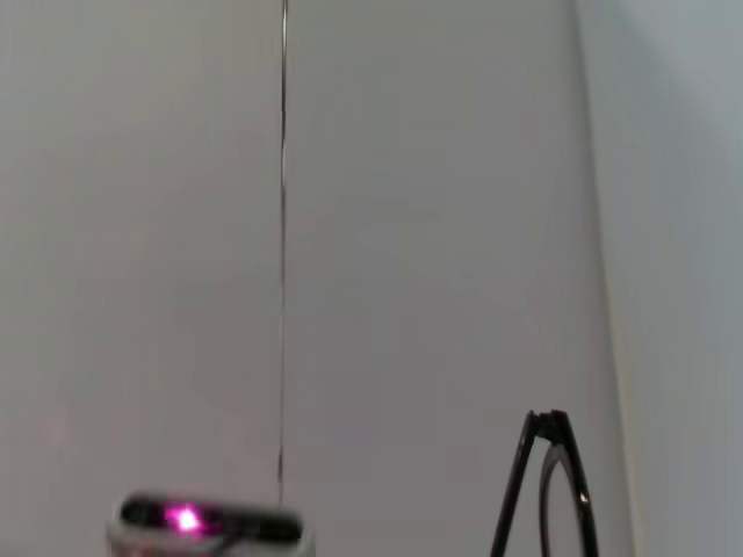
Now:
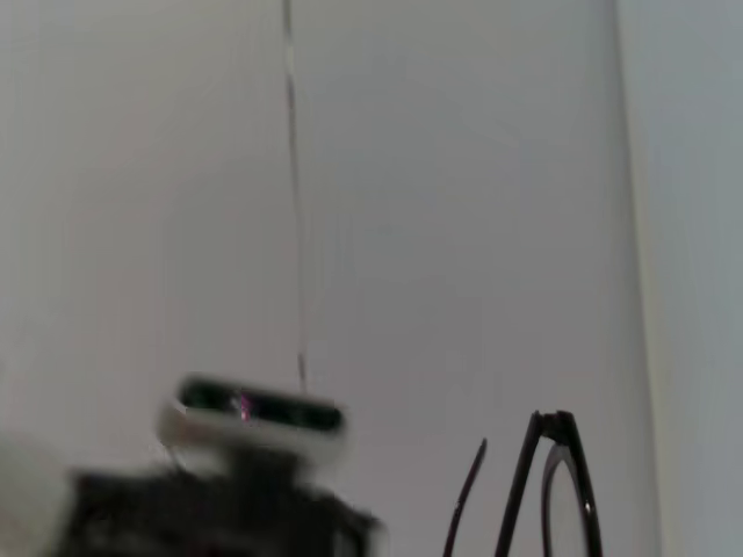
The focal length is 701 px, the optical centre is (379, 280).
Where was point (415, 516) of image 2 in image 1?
out of view
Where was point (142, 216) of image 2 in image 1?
[120, 336]
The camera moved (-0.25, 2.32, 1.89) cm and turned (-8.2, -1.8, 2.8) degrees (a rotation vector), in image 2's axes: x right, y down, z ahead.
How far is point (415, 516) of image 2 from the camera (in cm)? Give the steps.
Match in image 1: out of view, so can't triangulate
Estimated depth ≈ 59.5 cm
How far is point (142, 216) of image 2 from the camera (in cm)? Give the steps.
Match in image 1: (120, 336)
Lens distortion: small
With the camera's turn undone = (120, 336) rotated by (8.2, 1.8, -2.8) degrees = (146, 247)
Shift in y = 247 - 216 = 31 px
Pixels from centre = 247 - 280 = -33 px
Depth = (focal length * move down - pixels from centre * move ahead) / shift = (701 * 2.32 - (-33) * 1.89) / 31 = (1626.32 - (-62.37)) / 31 = 1688.69 / 31 = 54.5 cm
